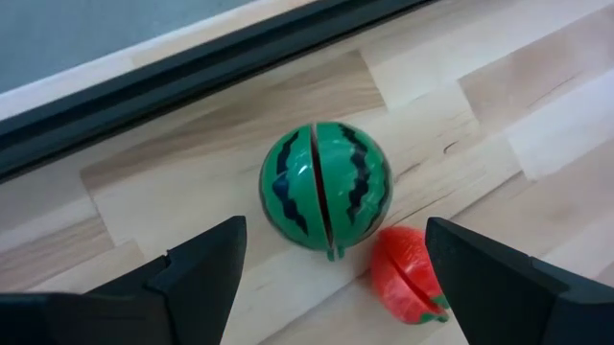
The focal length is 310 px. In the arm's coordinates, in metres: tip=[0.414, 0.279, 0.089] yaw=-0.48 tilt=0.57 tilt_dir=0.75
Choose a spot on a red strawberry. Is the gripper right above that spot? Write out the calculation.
Red strawberry: at (409, 274)
Spot straight below the gripper: (325, 229)
Offset right in the picture: about 0.046 m
Offset up in the picture: about -0.022 m
Picture right, in the arm's axes = (cos(yaw), sin(yaw)) = (cos(-0.48), sin(-0.48)) = (0.887, -0.462)
Picture up, in the arm's axes = (-sin(yaw), cos(yaw)) = (0.462, 0.887)
Move = offset right * picture right + offset up * picture up = 0.046 * (0.887, -0.462) + (-0.022) * (0.462, 0.887) = (0.031, -0.041) m
Target = tip + move = (0.414, 0.279) + (0.031, -0.041) = (0.445, 0.238) m
Length of the move = sqrt(0.031^2 + (-0.041)^2) = 0.051 m
Lined up (within 0.02 m)? 0.051 >= 0.02, so no
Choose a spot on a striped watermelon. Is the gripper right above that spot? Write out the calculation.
Striped watermelon: at (324, 199)
Spot straight below the gripper: (325, 229)
Offset right in the picture: about -0.002 m
Offset up in the picture: about 0.012 m
Picture right, in the arm's axes = (cos(yaw), sin(yaw)) = (cos(-0.48), sin(-0.48)) = (0.887, -0.462)
Picture up, in the arm's axes = (-sin(yaw), cos(yaw)) = (0.462, 0.887)
Move = offset right * picture right + offset up * picture up = -0.002 * (0.887, -0.462) + 0.012 * (0.462, 0.887) = (0.004, 0.012) m
Target = tip + move = (0.414, 0.279) + (0.004, 0.012) = (0.418, 0.291) m
Length of the move = sqrt(0.004^2 + 0.012^2) = 0.013 m
Lined up (within 0.02 m)? 0.013 < 0.02, so yes
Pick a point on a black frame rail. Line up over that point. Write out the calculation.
Black frame rail: at (192, 81)
Spot straight below the gripper: (325, 229)
Offset right in the picture: about -0.060 m
Offset up in the picture: about 0.075 m
Picture right, in the arm's axes = (cos(yaw), sin(yaw)) = (cos(-0.48), sin(-0.48)) = (0.887, -0.462)
Picture up, in the arm's axes = (-sin(yaw), cos(yaw)) = (0.462, 0.887)
Move = offset right * picture right + offset up * picture up = -0.060 * (0.887, -0.462) + 0.075 * (0.462, 0.887) = (-0.019, 0.094) m
Target = tip + move = (0.414, 0.279) + (-0.019, 0.094) = (0.395, 0.373) m
Length of the move = sqrt((-0.019)^2 + 0.094^2) = 0.096 m
Lined up to begin with (within 0.02 m)? 0.096 >= 0.02, so no
